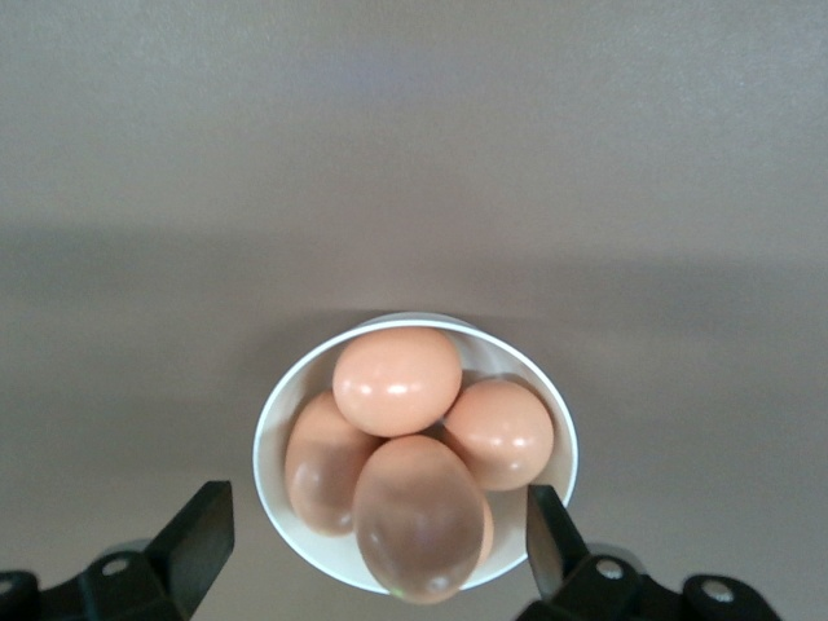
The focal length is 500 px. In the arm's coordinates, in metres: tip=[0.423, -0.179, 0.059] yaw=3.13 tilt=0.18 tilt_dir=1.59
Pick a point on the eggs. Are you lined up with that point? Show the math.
Eggs: at (414, 516)
Where the gripper would land: (384, 486)
Offset right in the picture ≈ 0.010 m
Offset up in the picture ≈ -0.004 m
Picture right, in the arm's axes = (cos(yaw), sin(yaw)) = (cos(3.13), sin(3.13)) = (-1.000, 0.012)
Picture up, in the arm's axes = (-sin(yaw), cos(yaw)) = (-0.012, -1.000)
Move = offset right · picture right + offset up · picture up = 0.010 · (-1.000, 0.012) + (-0.004) · (-0.012, -1.000) = (-0.010, 0.004) m
Target = tip + move = (0.423, -0.179) + (-0.010, 0.004) = (0.413, -0.175) m
Distance to move = √((-0.010)² + 0.004²) = 0.011 m
Lined up (within 0.02 m)? 0.011 < 0.02, so yes
